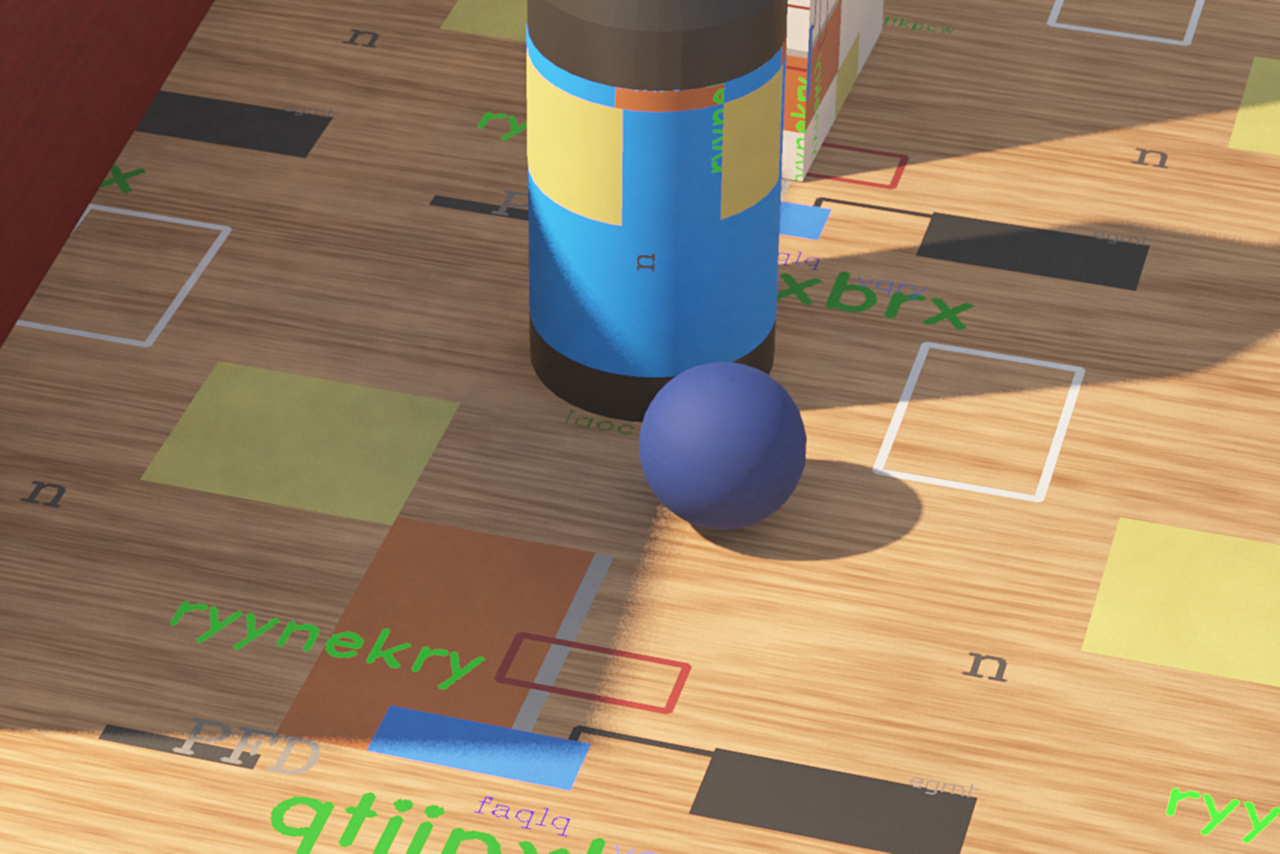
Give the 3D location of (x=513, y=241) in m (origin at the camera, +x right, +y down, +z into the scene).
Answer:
(-0.036, -0.053, 1.049)

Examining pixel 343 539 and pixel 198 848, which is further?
pixel 343 539

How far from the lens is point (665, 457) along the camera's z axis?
917mm

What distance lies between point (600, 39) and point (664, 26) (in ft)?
0.056

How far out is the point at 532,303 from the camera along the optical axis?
0.985 m

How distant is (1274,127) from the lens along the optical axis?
1.105m

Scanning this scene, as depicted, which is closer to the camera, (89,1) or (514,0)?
(89,1)

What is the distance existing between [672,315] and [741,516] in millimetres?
65

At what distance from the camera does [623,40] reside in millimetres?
910

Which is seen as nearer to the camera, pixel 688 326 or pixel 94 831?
pixel 94 831

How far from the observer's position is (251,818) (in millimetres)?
847

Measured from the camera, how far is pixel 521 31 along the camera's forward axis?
1148 mm

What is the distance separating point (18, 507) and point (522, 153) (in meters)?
0.217

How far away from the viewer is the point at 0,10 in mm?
968

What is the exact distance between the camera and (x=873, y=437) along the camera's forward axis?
0.973m

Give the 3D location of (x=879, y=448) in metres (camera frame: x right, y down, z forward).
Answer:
(0.063, 0.006, 0.969)

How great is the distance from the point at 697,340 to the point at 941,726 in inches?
5.54
